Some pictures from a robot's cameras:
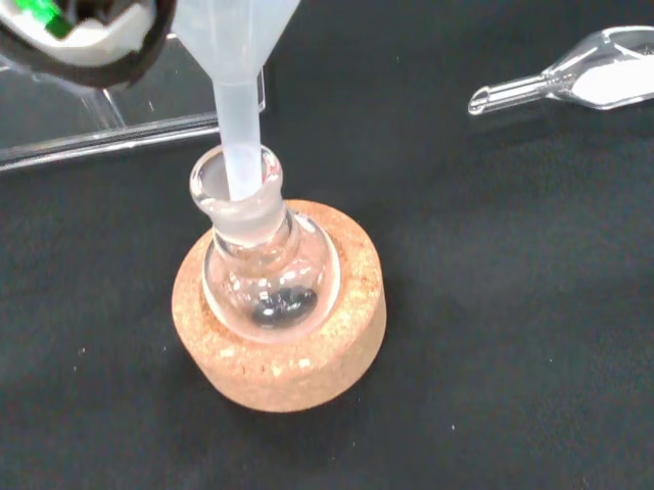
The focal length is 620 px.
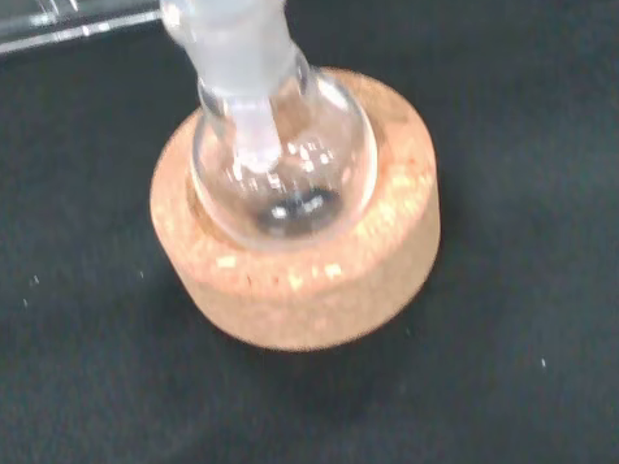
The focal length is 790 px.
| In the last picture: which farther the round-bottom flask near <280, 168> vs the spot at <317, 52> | spot at <317, 52> |
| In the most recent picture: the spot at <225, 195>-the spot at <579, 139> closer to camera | spot at <225, 195> |
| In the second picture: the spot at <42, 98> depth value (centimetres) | 29.8 |
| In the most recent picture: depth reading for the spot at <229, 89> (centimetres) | 17.8 |
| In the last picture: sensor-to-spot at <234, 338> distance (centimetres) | 22.1 |
